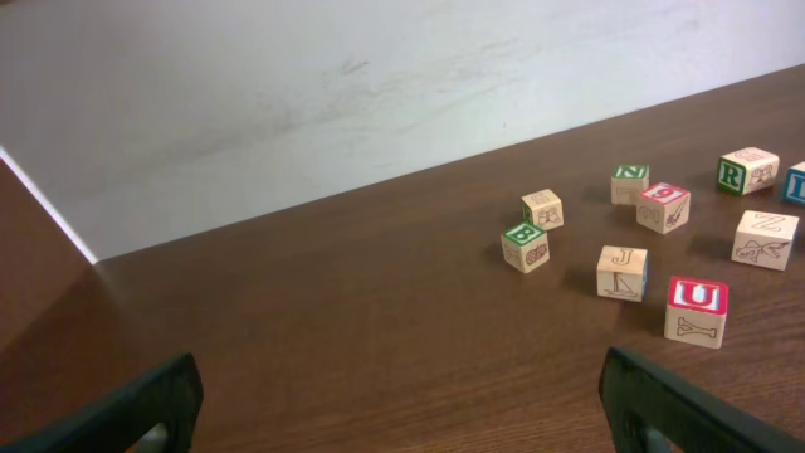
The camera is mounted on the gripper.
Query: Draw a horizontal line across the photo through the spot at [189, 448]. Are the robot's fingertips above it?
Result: Yes.
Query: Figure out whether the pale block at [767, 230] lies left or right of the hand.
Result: Right.
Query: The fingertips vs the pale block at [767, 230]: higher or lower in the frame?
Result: Lower.
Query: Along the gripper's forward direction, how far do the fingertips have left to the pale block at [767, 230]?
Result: 18.8 cm.
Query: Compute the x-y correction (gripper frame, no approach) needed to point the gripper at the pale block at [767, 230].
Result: Right: 26.1 cm, down: 5.7 cm.
